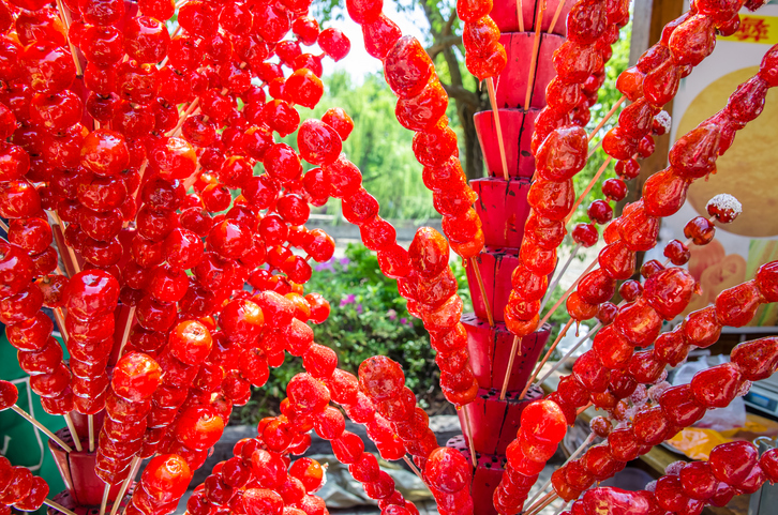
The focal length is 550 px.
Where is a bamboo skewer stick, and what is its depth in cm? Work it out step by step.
Location: (497, 124)
Endpoints: (489, 77), (506, 180)
Size in pixels = sqrt((506 - 489)^2 + (180 - 77)^2) = 104 px
Physical size: about 9.3 cm
Distance = focal length * physical size / size in pixels = 550 * 9.3 / 104 = 49.2 cm
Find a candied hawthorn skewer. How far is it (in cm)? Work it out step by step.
Location: (90, 337)
Endpoints: (90, 451), (94, 269)
Size in pixels = sqrt((94 - 90)^2 + (451 - 269)^2) = 182 px
Physical size: about 13.6 cm
Distance = focal length * physical size / size in pixels = 550 * 13.6 / 182 = 41.1 cm
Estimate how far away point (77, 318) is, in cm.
40.0
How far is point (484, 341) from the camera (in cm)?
57.9
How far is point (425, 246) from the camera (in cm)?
43.6
